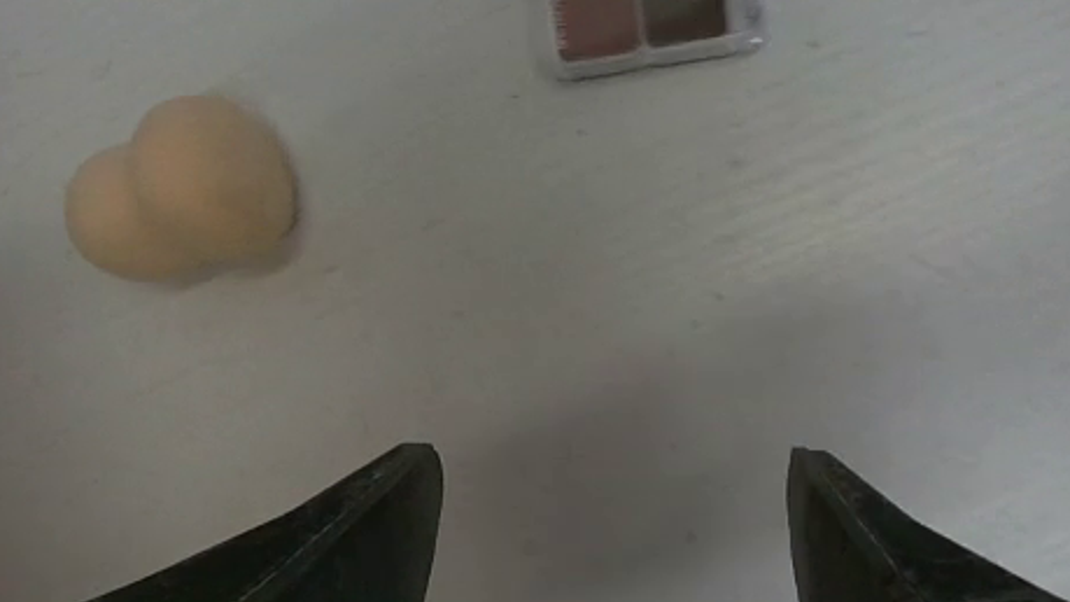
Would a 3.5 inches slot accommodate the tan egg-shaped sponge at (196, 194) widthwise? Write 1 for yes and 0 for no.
1
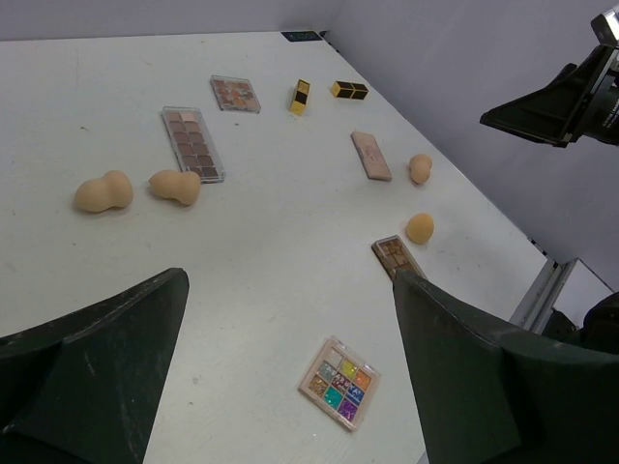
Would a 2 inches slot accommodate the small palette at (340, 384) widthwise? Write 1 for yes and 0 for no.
0
